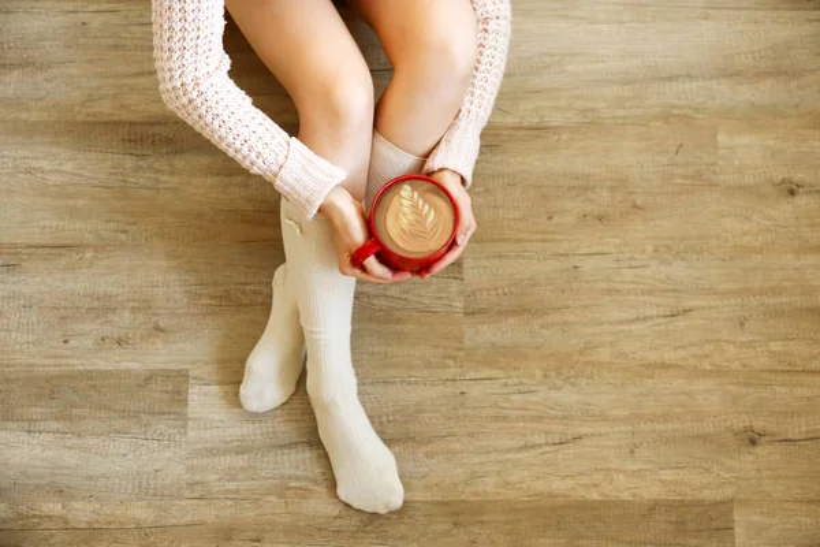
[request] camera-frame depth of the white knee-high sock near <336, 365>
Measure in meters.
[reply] That's 1.68 meters.
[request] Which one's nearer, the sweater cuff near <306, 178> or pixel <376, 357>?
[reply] Should be the sweater cuff near <306, 178>.
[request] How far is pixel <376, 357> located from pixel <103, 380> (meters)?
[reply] I get 0.38 meters.
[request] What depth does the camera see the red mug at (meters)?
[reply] About 1.47 meters.
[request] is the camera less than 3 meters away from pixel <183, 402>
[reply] yes
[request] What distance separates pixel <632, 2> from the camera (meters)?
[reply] It's roughly 1.83 meters from the lens.
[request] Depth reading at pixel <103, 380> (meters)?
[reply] 1.75 meters or so.
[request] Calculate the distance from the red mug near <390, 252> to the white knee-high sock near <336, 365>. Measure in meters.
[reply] roughly 0.27 meters
